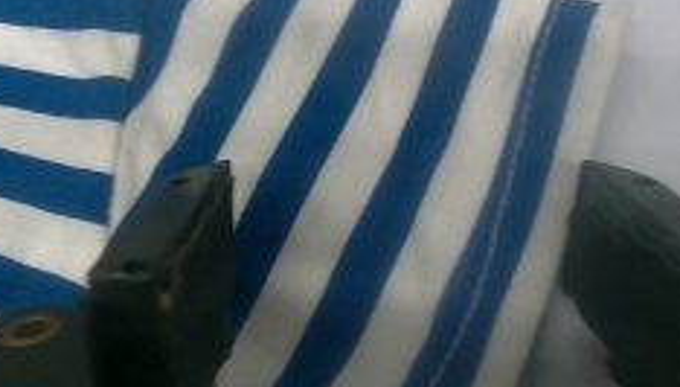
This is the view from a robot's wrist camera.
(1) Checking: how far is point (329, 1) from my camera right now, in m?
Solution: Roughly 0.128 m.
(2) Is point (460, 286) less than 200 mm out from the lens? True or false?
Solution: True.
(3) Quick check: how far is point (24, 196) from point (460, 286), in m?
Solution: Somewhere around 0.078 m.
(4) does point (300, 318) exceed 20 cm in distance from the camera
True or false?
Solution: False.
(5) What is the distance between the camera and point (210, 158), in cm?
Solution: Roughly 11.6 cm.
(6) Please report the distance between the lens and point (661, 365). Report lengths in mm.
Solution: Somewhere near 72 mm.
